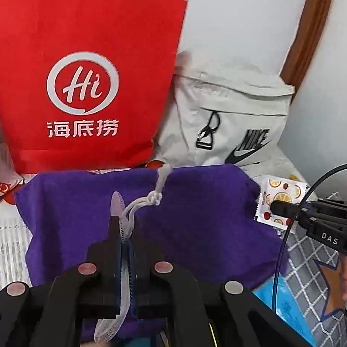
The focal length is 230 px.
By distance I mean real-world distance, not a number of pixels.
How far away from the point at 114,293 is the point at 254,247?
32.1 centimetres

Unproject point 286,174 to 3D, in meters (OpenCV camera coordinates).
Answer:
(0.291, 0.005, 0.527)

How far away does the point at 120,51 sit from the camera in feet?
0.724

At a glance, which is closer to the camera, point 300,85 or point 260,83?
point 260,83

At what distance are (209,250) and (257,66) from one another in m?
0.380

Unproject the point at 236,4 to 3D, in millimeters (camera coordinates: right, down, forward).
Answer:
(161, -355, 379)

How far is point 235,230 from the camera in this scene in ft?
1.162

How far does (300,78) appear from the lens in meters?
0.593

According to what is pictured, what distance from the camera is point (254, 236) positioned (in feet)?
1.144

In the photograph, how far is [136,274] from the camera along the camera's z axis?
0.247ft

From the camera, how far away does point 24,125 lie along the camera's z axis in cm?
24.2

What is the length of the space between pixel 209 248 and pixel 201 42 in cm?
38.8

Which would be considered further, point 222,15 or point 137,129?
point 222,15

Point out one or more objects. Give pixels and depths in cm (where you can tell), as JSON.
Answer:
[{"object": "purple cloth", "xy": [193, 223], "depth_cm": 34.0}, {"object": "knotted white cord", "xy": [156, 197]}, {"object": "thin white strap", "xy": [126, 230]}, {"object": "red paper bag", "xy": [82, 75], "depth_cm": 22.4}, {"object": "white Nike bag", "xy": [233, 123], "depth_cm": 37.4}]

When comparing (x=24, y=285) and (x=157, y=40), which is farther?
(x=157, y=40)

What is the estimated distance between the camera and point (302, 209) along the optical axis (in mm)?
242

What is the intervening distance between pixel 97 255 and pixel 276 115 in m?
0.470

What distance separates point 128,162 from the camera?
0.359 m
